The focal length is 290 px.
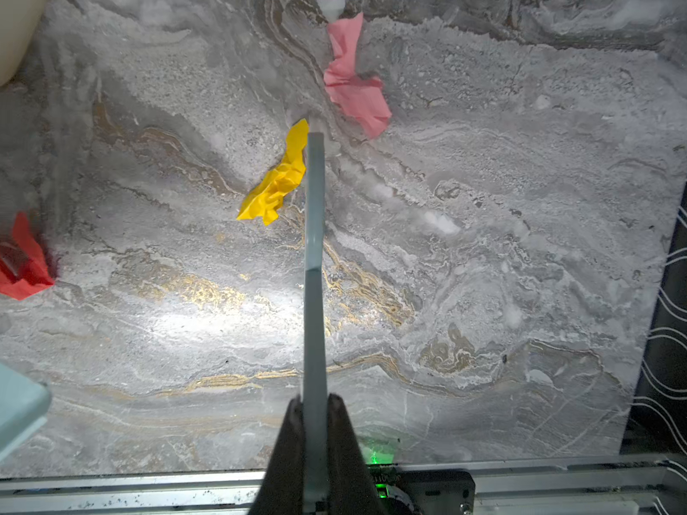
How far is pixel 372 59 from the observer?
0.221 metres

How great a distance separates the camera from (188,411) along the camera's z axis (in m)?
0.282

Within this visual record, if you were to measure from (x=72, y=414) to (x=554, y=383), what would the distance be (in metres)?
0.486

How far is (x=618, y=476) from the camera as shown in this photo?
35.1 cm

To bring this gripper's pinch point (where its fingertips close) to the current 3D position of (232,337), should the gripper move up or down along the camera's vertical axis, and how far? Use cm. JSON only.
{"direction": "down", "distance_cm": 2.2}

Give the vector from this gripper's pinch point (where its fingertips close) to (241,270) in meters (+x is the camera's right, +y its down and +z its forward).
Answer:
(-0.081, -0.038, 0.156)

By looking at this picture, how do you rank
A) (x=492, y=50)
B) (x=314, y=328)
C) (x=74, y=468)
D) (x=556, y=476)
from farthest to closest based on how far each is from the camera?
(x=556, y=476), (x=74, y=468), (x=492, y=50), (x=314, y=328)

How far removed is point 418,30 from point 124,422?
42.9 cm

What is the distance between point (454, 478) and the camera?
1.096 feet

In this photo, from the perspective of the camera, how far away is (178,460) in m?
0.296

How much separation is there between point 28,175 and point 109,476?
11.80 inches

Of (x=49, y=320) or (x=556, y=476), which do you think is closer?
(x=49, y=320)

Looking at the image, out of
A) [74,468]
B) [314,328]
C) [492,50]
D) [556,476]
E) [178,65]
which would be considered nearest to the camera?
[314,328]

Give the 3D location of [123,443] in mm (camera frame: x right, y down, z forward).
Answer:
(-232, 184, 284)

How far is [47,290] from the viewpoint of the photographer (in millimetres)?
237

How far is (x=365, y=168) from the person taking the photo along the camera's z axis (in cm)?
24.1

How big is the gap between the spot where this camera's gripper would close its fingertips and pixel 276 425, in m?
0.238

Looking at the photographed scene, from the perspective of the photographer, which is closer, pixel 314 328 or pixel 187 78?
pixel 314 328

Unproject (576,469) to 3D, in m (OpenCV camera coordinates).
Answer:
(0.250, 0.214, 0.346)

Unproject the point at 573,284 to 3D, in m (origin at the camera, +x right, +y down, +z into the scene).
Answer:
(0.207, 0.023, 0.286)

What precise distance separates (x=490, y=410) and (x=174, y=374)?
0.320 metres

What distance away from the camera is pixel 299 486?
63 mm

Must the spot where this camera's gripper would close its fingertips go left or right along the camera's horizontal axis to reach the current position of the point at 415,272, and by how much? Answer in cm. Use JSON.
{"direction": "right", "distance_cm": 7.4}

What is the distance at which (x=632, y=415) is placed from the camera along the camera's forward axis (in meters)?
0.341

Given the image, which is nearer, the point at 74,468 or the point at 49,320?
the point at 49,320

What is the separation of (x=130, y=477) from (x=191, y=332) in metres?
0.183

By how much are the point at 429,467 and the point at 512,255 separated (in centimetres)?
23.2
